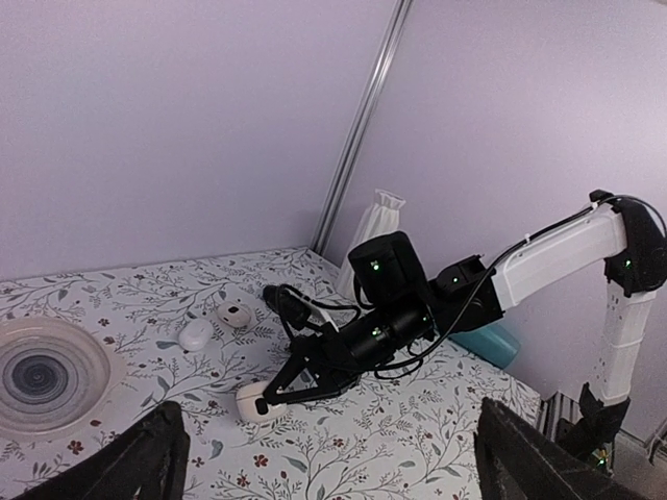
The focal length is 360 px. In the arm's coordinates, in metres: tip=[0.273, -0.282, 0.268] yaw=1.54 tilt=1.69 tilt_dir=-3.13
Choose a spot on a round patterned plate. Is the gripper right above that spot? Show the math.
Round patterned plate: at (58, 375)
Going straight down, the gripper lands: below the picture
Gap right in the picture ≈ -0.239 m
Gap up in the picture ≈ 0.170 m
Picture right, in the arm's axes = (cos(yaw), sin(yaw)) = (cos(1.54), sin(1.54)) = (0.031, 1.000)
Picture up, in the arm's axes = (-sin(yaw), cos(yaw)) = (-1.000, 0.031)
Move = gap right · picture right + gap up · picture up = -0.239 · (0.031, 1.000) + 0.170 · (-1.000, 0.031) = (-0.177, -0.234) m
New position = tip + move = (0.273, -0.282) + (-0.177, -0.234) = (0.096, -0.516) m
Length of the move = √((-0.177)² + (-0.234)²) = 0.293 m
Lined up (within 0.02 m)? 0.293 ≥ 0.02, so no
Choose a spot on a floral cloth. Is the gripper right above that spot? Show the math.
Floral cloth: at (392, 440)
Going straight down, the gripper lands: below the picture
Gap right in the picture ≈ 0.178 m
Gap up in the picture ≈ 0.244 m
Picture right, in the arm's axes = (cos(yaw), sin(yaw)) = (cos(1.54), sin(1.54)) = (0.031, 1.000)
Picture up, in the arm's axes = (-sin(yaw), cos(yaw)) = (-1.000, 0.031)
Move = gap right · picture right + gap up · picture up = 0.178 · (0.031, 1.000) + 0.244 · (-1.000, 0.031) = (-0.238, 0.186) m
New position = tip + move = (0.273, -0.282) + (-0.238, 0.186) = (0.035, -0.096) m
Length of the move = √((-0.238)² + 0.186²) = 0.302 m
Lined up (within 0.02 m)? 0.302 ≥ 0.02, so no
